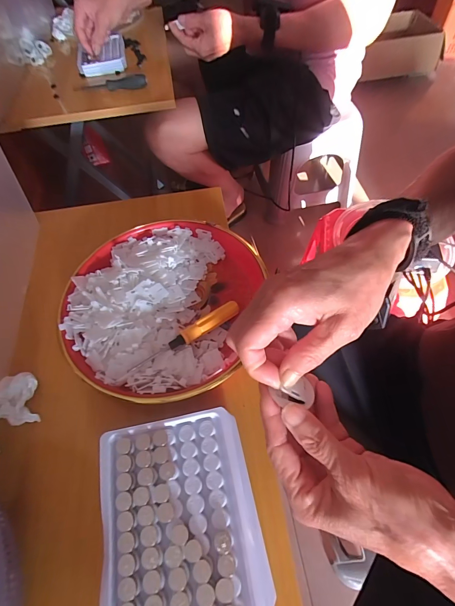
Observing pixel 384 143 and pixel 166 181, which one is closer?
pixel 166 181

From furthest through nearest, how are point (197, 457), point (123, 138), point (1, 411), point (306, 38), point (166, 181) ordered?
point (166, 181) > point (123, 138) > point (306, 38) > point (1, 411) > point (197, 457)

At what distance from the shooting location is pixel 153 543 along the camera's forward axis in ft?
0.664

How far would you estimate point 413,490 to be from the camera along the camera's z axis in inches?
6.94

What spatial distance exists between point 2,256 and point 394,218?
48.2cm

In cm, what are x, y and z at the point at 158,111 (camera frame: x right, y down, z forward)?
(-13.1, -36.3, 59.1)

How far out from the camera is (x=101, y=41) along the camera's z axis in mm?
615

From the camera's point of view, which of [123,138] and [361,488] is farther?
[123,138]

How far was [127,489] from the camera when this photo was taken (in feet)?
0.713

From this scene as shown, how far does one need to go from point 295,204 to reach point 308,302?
2.947ft

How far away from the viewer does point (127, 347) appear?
29.9 centimetres

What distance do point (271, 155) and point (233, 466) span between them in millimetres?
749

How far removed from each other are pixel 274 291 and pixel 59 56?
2.766 feet

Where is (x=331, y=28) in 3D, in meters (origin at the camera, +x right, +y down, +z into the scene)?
(0.199, -0.528, 0.600)

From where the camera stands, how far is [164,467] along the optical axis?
0.733ft

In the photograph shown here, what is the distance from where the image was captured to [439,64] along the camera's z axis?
151.7cm

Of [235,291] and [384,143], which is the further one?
[384,143]

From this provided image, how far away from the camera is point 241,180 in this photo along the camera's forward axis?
120.7 centimetres

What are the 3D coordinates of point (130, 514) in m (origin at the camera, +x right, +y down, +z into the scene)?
(-0.066, 0.143, 0.211)

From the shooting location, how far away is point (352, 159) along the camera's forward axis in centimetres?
94.8

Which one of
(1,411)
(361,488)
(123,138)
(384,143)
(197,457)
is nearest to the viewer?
(361,488)

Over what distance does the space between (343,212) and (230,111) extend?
33.2 cm

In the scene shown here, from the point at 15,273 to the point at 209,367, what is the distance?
1.131ft
